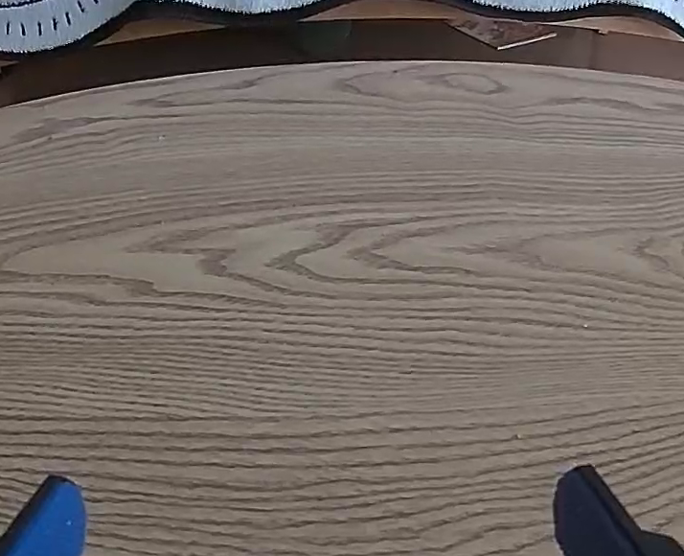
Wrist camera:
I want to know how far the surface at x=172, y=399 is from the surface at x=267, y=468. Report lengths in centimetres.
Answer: It's about 5.2 cm.
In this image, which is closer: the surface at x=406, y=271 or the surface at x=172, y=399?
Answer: It's the surface at x=172, y=399.
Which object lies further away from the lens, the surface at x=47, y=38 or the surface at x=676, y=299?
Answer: The surface at x=47, y=38 is further.
